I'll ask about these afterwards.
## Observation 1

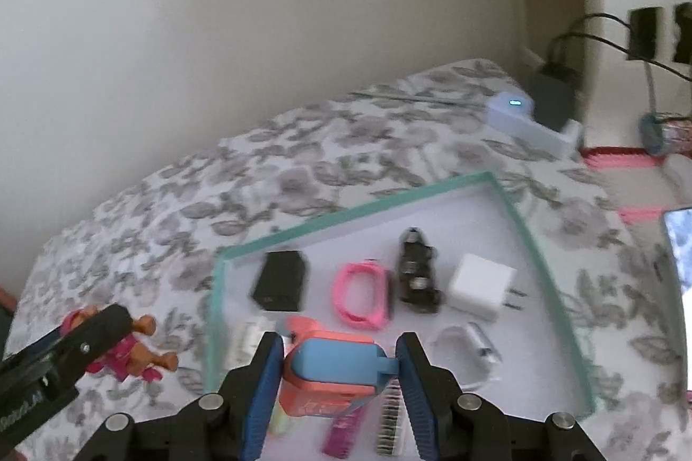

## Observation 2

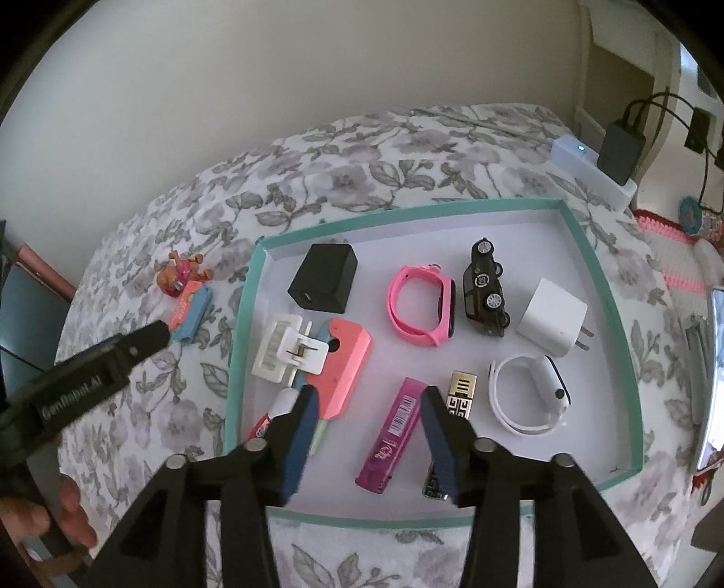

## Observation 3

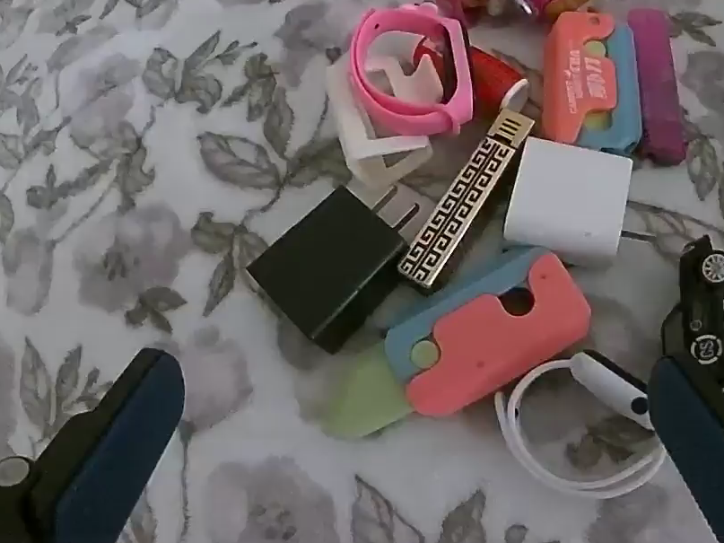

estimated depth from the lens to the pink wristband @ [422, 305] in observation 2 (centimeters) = 20.9
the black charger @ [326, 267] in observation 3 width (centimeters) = 5.1
